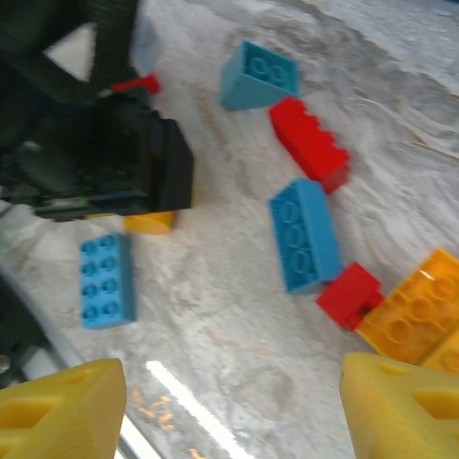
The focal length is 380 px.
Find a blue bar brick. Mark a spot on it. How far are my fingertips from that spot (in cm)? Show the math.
Where the fingertips would meet: pixel (232, 372), depth ≈ 9.3 cm
Blue bar brick: pixel (259, 77), depth ≈ 27.1 cm
Forward = object depth - fingertip depth = 27.1 - 9.3 = 17.8 cm
Right of the fingertips ≈ 2.2 cm
Down from the fingertips ≈ -14.7 cm
Straight-line distance = √(forward² + right² + down²) = √(17.8² + 2.2² + (-14.7)²) = 23.2 cm
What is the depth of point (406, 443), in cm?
6.1
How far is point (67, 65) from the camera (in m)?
0.376
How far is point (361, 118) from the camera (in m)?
0.263
